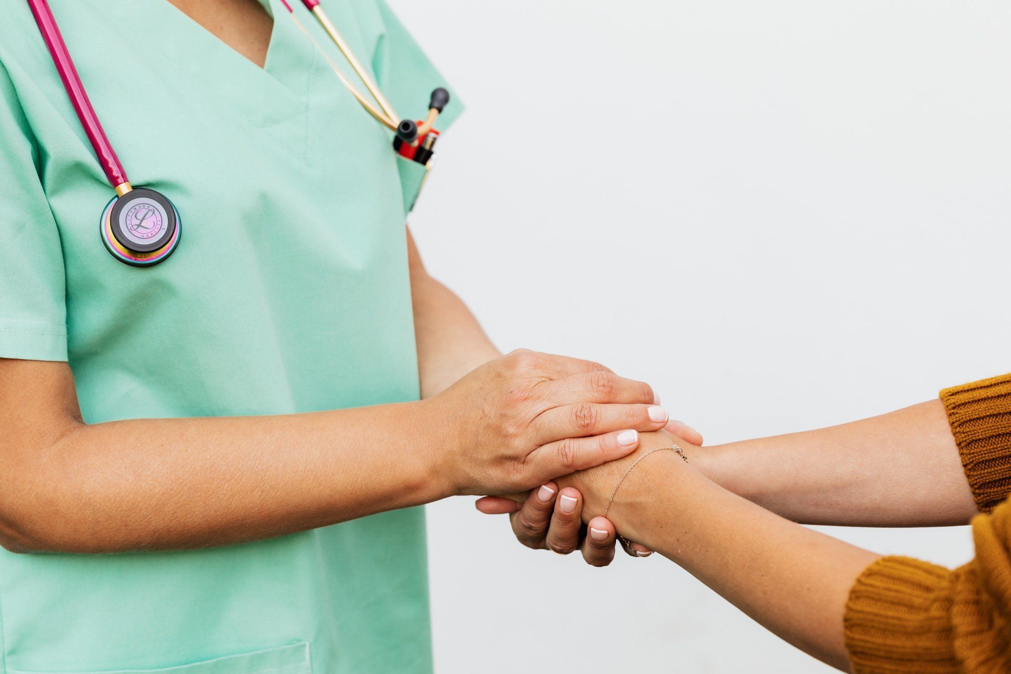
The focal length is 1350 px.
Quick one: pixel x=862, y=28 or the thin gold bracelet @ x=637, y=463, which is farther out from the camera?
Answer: pixel x=862, y=28
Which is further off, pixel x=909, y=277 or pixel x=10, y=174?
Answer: pixel x=909, y=277
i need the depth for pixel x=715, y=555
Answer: 61.9 cm
